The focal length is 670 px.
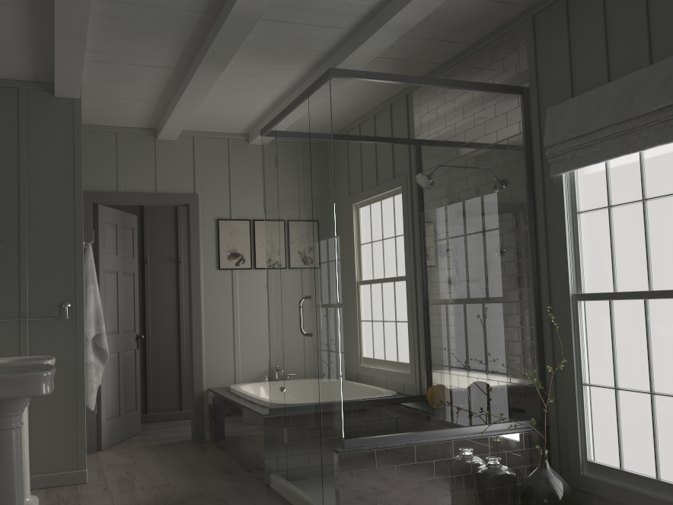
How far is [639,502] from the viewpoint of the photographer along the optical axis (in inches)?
124

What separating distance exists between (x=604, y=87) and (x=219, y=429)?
387cm

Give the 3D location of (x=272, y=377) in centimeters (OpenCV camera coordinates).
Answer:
(-41, 81, 434)

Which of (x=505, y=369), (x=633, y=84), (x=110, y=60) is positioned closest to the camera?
(x=633, y=84)

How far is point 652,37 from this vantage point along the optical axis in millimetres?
3109

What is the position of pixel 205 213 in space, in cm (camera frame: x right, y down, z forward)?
(-119, -35, 604)

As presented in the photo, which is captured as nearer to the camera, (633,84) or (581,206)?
(633,84)

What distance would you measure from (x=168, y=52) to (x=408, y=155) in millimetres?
1736

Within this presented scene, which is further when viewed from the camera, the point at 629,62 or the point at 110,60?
the point at 110,60

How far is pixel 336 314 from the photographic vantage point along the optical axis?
3376 mm

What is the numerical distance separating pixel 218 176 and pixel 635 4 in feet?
12.6

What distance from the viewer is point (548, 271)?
372 centimetres

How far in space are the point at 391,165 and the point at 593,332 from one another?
1.32 metres

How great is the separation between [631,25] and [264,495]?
3262 mm

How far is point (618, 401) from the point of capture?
330cm

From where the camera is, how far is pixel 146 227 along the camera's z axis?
7.08 metres

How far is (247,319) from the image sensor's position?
240 inches

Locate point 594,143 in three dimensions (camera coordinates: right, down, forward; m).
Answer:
(1.25, -0.53, 3.36)

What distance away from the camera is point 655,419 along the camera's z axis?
3106mm

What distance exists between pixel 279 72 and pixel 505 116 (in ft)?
5.44

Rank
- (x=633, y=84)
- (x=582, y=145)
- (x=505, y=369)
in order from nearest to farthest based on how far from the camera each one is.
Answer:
(x=633, y=84) < (x=582, y=145) < (x=505, y=369)

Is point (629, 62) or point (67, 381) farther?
point (67, 381)

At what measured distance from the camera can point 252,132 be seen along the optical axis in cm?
615
